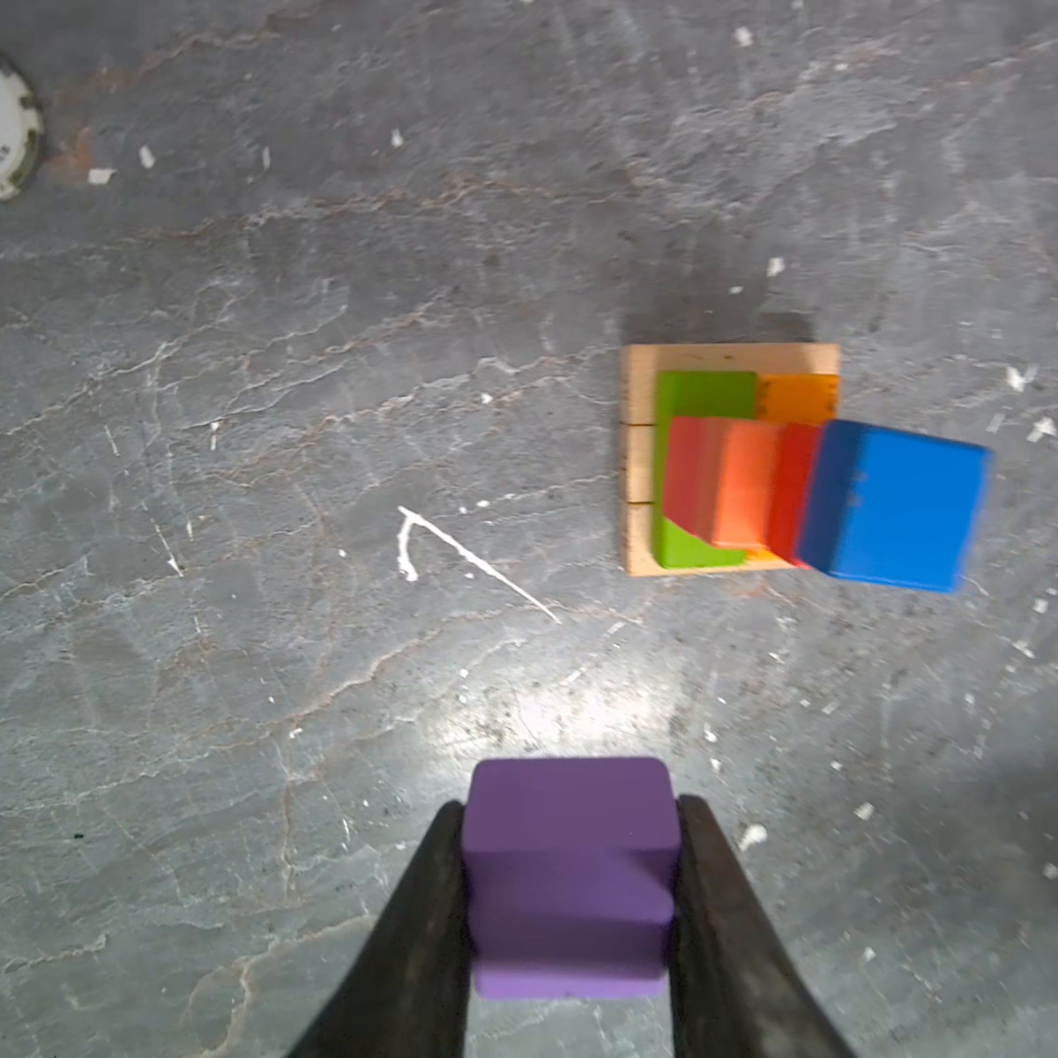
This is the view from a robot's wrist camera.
<question>If things can only be pushed leftward in the camera's view, which of the blue cube at [896, 487] or the purple cube at [572, 828] should be pushed to widen the gap between them?</question>
<answer>The purple cube</answer>
<question>With pixel rows counted downward from the top edge, which has the larger row number, the blue cube at [896, 487] or the purple cube at [572, 828]?</question>
<answer>The purple cube</answer>
<question>If the green block at [713, 394] were knocked straight sideways toward the farther of the photo's left and right edges, which edge would it head for, right or left?</question>
<answer>Left</answer>
<question>When a scanner sweeps this picture from top to bottom, does it reach the blue cube at [896, 487] earlier than the purple cube at [572, 828]?</question>
<answer>Yes</answer>
<question>Placing cropped thumbnails of the green block at [713, 394] and the blue cube at [896, 487] side by side in their original left-to-right order, which would be at the left end, the blue cube at [896, 487] or the green block at [713, 394]?</question>
<answer>The green block</answer>
